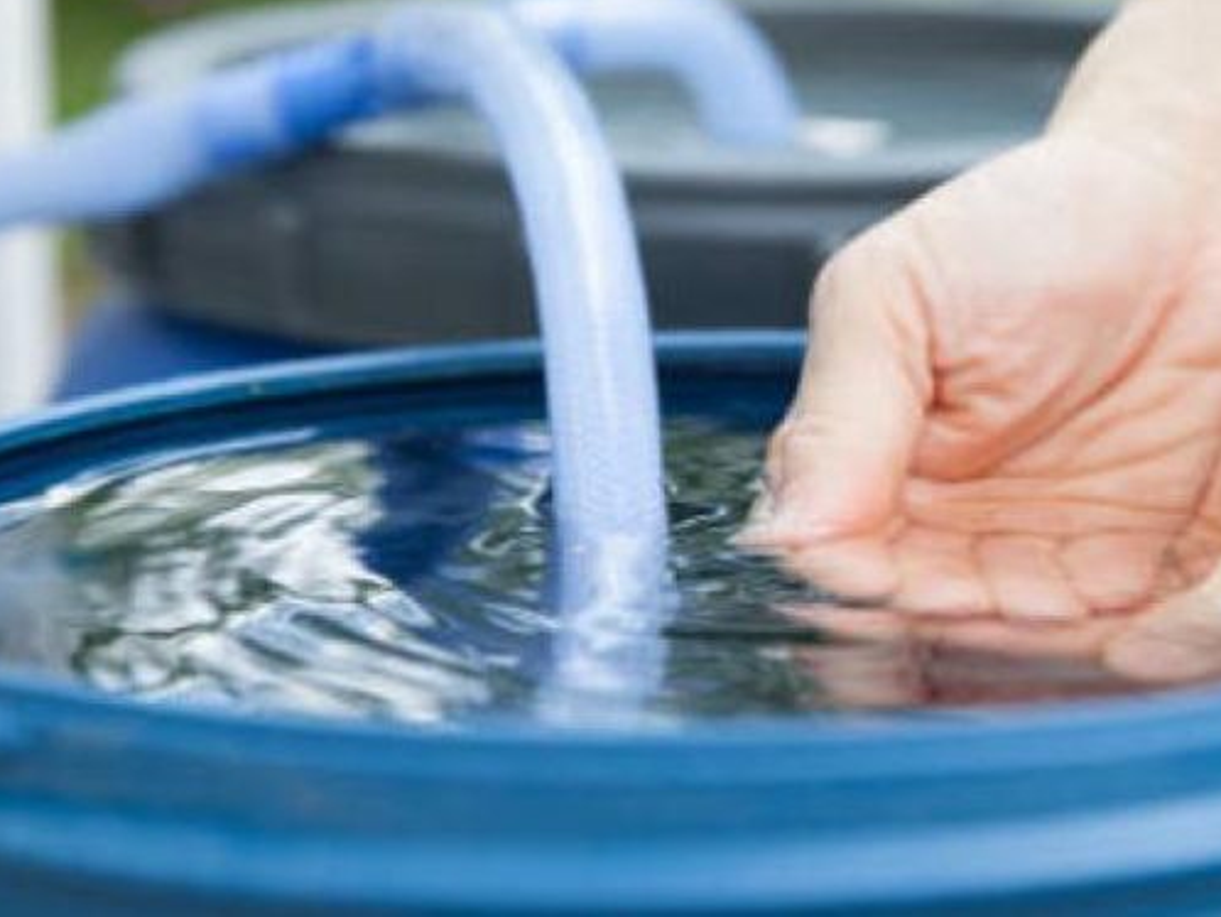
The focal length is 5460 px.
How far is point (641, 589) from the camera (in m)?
1.34
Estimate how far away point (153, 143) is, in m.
1.77
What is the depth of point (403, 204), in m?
1.73
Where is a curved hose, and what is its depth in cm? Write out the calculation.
Position in the image: (572, 337)
Edges: (494, 13), (646, 690)
Size in the image = √((646 - 494)² + (690 - 13)²) = 694 px
Real size ≈ 17.4 cm
Distance = focal length · real size / size in the image = 5460 · 17.4 / 694 = 136.9 cm
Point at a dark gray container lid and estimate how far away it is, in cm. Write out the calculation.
Position in the image: (685, 190)
Edges: (104, 263), (1104, 20)
Size in the image = √((1104 - 104)² + (263 - 20)²) = 1029 px
Real size ≈ 33.1 cm
Distance = focal length · real size / size in the image = 5460 · 33.1 / 1029 = 175.6 cm
